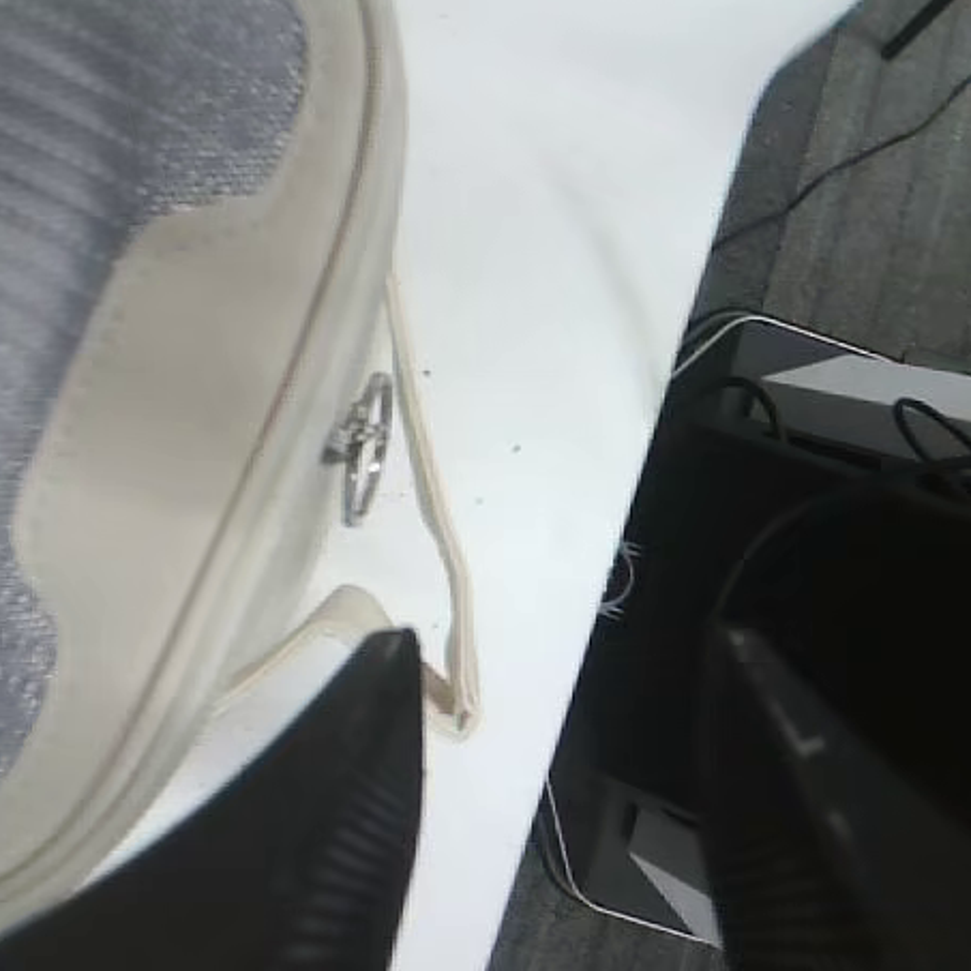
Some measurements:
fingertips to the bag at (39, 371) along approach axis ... 1.6 inches
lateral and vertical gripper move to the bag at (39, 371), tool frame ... left 2.9 inches, up 1.1 inches
